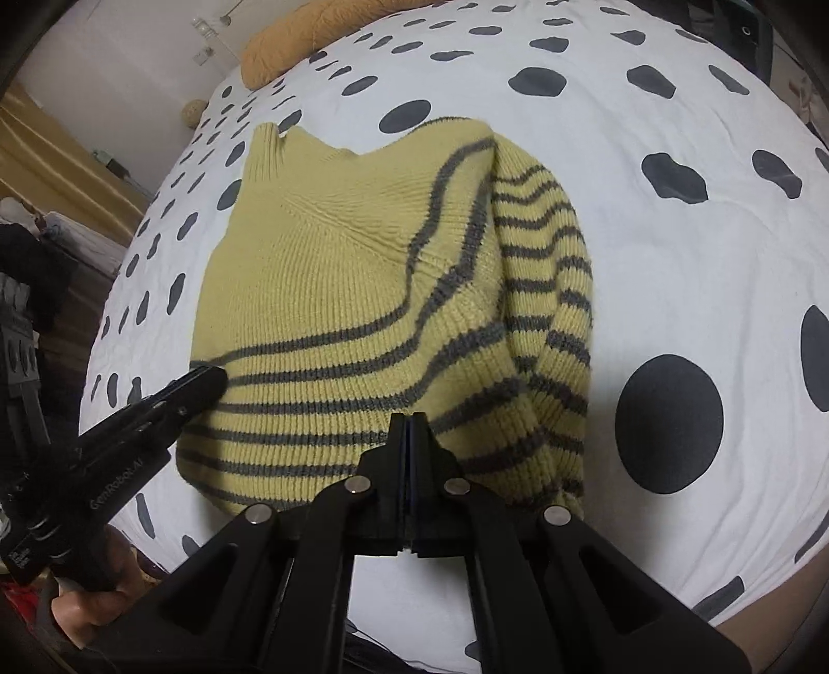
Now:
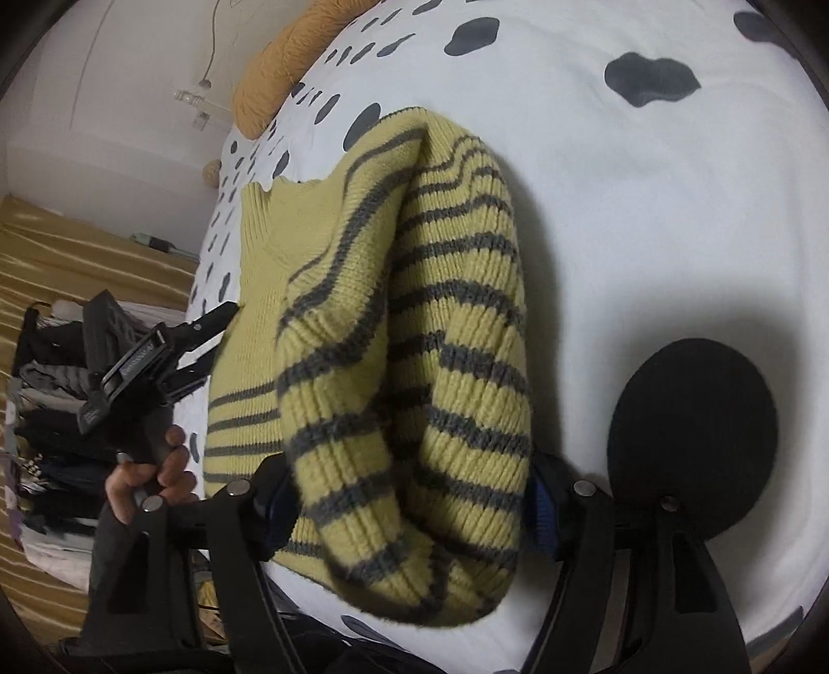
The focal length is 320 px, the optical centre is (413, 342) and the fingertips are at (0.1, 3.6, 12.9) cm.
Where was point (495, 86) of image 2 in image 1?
[554, 135]
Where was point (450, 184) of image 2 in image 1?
[522, 200]
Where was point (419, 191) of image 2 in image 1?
[499, 196]
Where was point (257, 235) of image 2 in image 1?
[265, 177]
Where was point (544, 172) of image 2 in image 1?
[588, 219]
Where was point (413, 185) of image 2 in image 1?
[493, 189]
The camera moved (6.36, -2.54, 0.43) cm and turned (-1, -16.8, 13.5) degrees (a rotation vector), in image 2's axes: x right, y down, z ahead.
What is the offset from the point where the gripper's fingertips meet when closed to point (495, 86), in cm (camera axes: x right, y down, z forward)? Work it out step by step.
Same point in image 1: (554, 135)
Lens distortion: large, but it has little effect on this depth
Corrected for the turn = (554, 135) rotated by (1, 16.8, -13.5) degrees = (620, 45)
Disparity in x = 620 - 495 = 125 px
Pixels from centre = 620 - 413 = 207 px
Depth = (focal length * move right - pixels from centre * move ahead) / disparity = (320 * 6.36 - 207 * 0.43) / 125 = (2035.2 - 89.01) / 125 = 1946.19 / 125 = 15.6 cm
Right of the camera ≈ 5.4 cm
Down from the camera ≈ -17.0 cm
From the fingertips = (right, down, depth) - fingertips = (5.4, -17.0, 15.6) - (0.1, 3.6, 12.9) = (5.3, -20.6, 2.7) cm
Between the fingers? no
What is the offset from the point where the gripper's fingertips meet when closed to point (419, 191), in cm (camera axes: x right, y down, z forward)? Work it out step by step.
Same point in image 1: (499, 196)
Lens distortion: large, but it has little effect on this depth
Corrected for the turn = (499, 196) rotated by (1, 16.8, -13.5) degrees = (567, 142)
Disparity in x = 567 - 419 = 148 px
Pixels from centre = 567 - 413 = 154 px
Depth = (focal length * move right - pixels from centre * move ahead) / disparity = (320 * 6.36 - 154 * 0.43) / 148 = (2035.2 - 66.22) / 148 = 1968.98 / 148 = 13.3 cm
Right of the camera ≈ 0.3 cm
Down from the camera ≈ -6.8 cm
From the fingertips = (right, down, depth) - fingertips = (0.3, -6.8, 13.3) - (0.1, 3.6, 12.9) = (0.2, -10.4, 0.4) cm
Between the fingers? no
